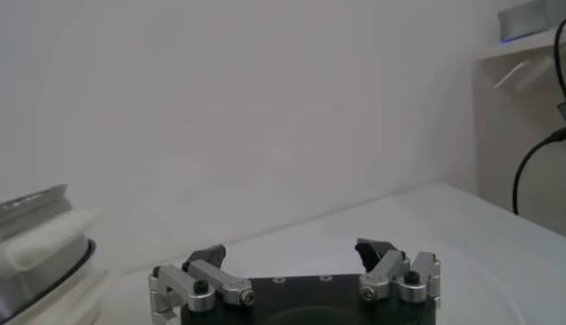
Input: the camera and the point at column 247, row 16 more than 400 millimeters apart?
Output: yes
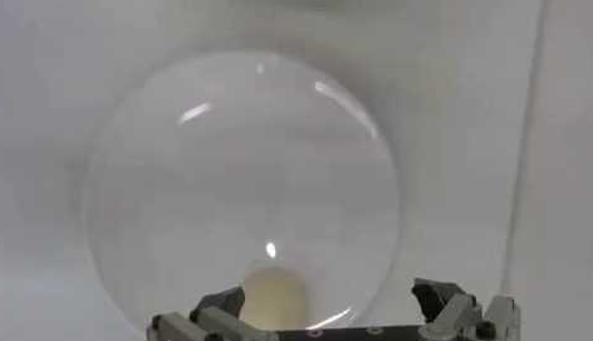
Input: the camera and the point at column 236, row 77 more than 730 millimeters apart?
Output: no
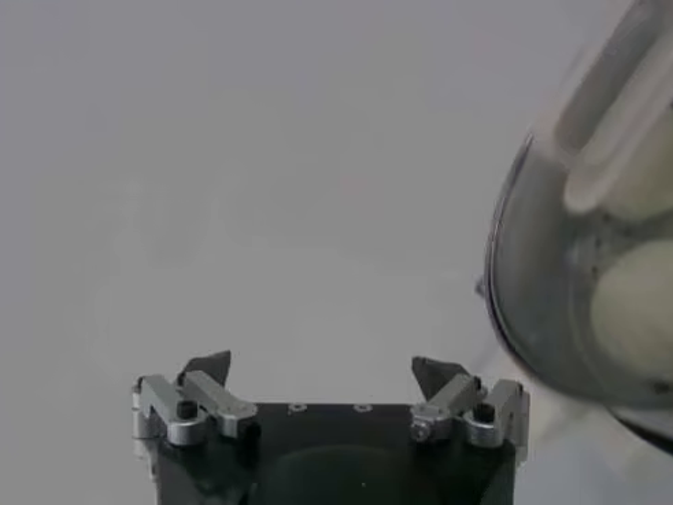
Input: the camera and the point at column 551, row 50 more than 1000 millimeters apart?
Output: no
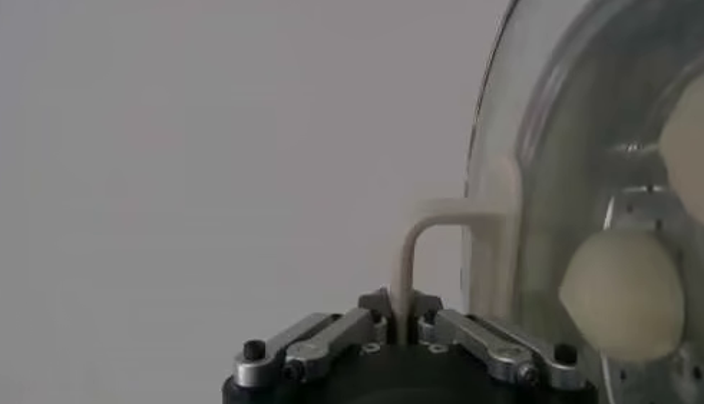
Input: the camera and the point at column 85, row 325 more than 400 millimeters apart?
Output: yes
